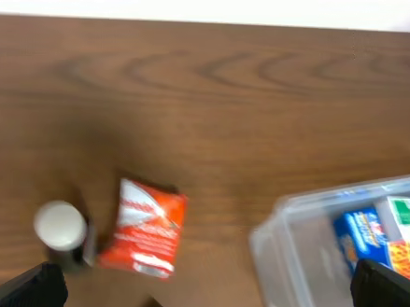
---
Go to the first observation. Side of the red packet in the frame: left.
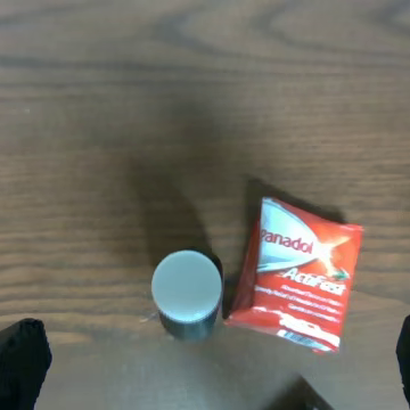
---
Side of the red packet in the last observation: right.
